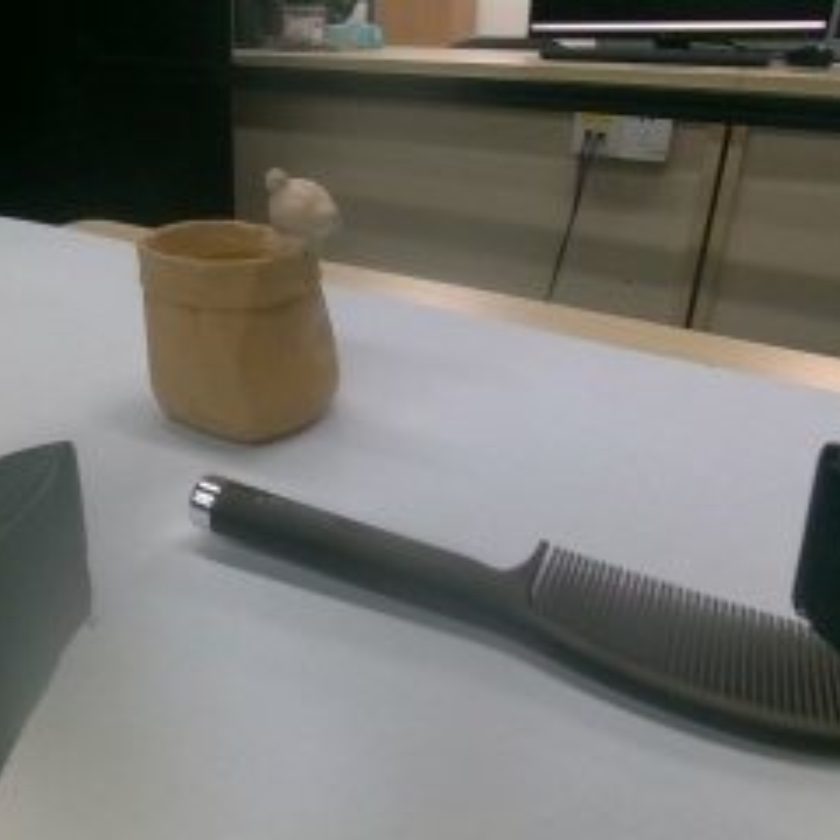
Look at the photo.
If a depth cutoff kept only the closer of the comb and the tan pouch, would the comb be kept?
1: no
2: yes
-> 2
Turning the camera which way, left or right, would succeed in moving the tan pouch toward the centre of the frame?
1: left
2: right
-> 1
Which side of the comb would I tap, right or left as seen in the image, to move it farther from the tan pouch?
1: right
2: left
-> 2
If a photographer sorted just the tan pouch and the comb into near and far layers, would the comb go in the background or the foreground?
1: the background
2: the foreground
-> 2
